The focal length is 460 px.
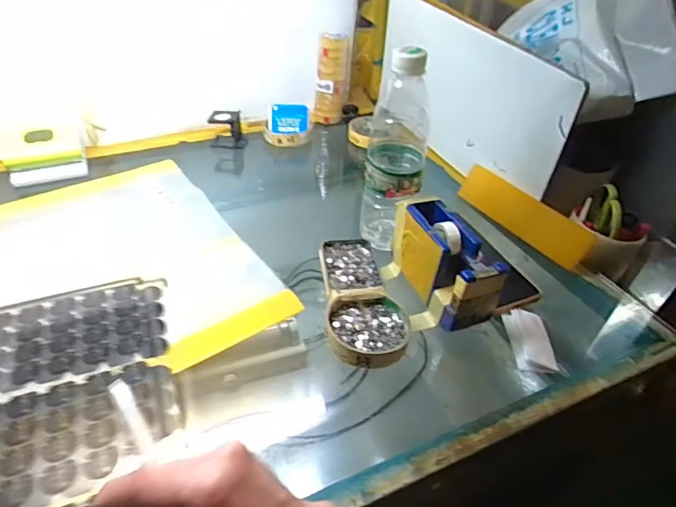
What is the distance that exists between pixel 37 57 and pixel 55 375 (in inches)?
21.79

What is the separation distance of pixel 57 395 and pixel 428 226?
375mm

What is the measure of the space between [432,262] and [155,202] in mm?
391

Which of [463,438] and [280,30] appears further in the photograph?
[280,30]

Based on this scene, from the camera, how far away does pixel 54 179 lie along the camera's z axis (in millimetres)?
652

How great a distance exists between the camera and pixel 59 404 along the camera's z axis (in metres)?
0.378

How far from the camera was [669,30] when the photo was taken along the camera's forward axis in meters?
0.520

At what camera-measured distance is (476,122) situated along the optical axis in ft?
2.209

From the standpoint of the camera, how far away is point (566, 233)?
55.6 cm

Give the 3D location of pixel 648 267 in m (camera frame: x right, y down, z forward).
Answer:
(0.344, 0.015, 0.530)

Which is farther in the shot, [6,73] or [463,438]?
[6,73]

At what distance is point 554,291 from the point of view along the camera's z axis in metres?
0.620

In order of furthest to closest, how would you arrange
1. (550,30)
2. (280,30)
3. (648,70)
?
(280,30), (550,30), (648,70)

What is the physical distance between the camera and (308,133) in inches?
30.54

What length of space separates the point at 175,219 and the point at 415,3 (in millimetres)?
486

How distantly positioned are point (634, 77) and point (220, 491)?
0.597 metres

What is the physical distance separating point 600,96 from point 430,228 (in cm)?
28.1

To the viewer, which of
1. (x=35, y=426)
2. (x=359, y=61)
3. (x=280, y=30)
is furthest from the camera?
(x=359, y=61)

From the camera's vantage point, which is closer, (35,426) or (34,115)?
(35,426)

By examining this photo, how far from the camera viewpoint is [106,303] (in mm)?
470

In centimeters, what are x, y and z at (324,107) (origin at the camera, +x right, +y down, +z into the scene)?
(-2.6, -26.8, 84.2)

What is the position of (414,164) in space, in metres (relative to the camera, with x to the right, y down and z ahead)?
(0.088, -0.103, 0.536)

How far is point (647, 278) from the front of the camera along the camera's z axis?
0.545m
